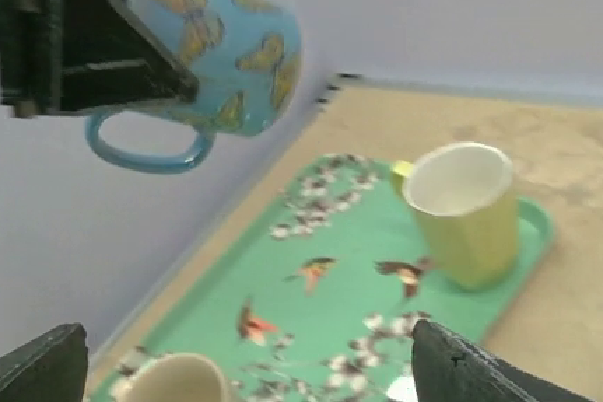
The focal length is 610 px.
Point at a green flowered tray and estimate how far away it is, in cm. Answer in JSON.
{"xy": [298, 322], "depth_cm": 60.7}
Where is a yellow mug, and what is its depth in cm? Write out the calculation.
Position in the image: (455, 186)
Endpoints: (443, 146), (492, 285)
Span in pixels = √((492 − 443)² + (285 − 146)²) = 147 px
Actual span ≈ 12.7 cm
Distance from the camera = focal length × actual span ÷ span in pixels = 610 × 12.7 ÷ 147 = 52.7 cm
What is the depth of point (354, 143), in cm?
76.4
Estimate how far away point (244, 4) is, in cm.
34.3
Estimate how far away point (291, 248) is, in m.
0.682
